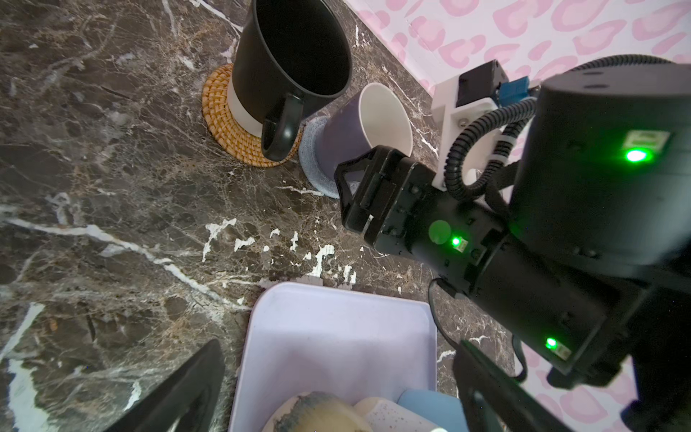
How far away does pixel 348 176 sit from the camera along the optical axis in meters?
0.23

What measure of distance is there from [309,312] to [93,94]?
0.26m

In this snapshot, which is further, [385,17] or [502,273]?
[385,17]

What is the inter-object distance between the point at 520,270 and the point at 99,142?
28.8 centimetres

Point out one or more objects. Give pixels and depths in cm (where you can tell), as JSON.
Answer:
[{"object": "black mug", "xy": [284, 64]}, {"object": "tray", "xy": [337, 336], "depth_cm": 28.3}, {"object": "lavender mug", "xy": [358, 131], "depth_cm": 23.6}, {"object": "grey-blue coaster", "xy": [312, 168], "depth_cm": 29.5}]

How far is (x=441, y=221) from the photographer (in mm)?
159

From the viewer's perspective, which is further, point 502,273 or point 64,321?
point 64,321

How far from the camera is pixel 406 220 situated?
177 mm

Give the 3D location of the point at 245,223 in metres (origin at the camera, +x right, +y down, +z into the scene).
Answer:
(-0.091, 0.007, 0.241)

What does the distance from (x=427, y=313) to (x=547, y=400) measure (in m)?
0.51

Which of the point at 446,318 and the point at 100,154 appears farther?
the point at 446,318

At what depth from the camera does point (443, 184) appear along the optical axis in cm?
17.3

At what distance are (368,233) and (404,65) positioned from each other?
480mm

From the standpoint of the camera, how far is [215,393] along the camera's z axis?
0.287 ft

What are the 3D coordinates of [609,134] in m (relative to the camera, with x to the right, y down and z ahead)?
(0.081, -0.023, 0.072)

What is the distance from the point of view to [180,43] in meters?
0.23

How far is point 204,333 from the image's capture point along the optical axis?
20.5cm

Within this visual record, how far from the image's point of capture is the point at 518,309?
0.397ft
